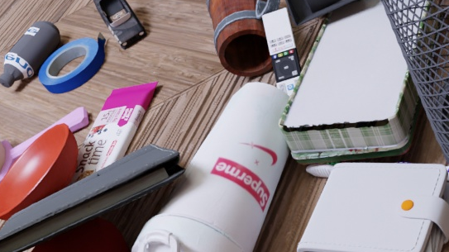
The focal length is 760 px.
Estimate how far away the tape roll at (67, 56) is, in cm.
101.6
